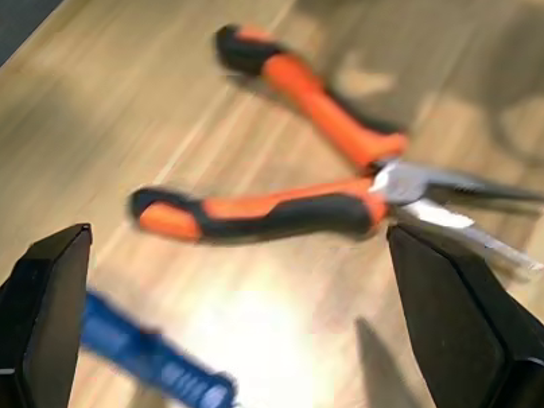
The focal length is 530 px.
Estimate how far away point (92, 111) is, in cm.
25.0
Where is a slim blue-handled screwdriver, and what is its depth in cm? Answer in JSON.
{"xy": [156, 362], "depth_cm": 19.1}
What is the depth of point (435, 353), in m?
0.11
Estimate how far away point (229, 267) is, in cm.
22.0
